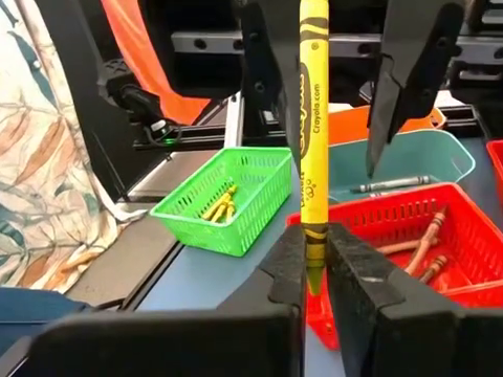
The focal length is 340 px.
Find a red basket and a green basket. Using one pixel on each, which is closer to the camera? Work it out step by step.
Red basket: pixel (486, 270), depth ≈ 24.7 cm
Green basket: pixel (254, 168), depth ≈ 45.6 cm
Compare the depths: 24.7 < 45.6
Closer: red basket
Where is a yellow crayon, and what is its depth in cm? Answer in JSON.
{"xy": [319, 30], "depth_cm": 9.4}
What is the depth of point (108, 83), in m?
0.59
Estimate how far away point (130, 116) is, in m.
0.63
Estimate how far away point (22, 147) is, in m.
1.63
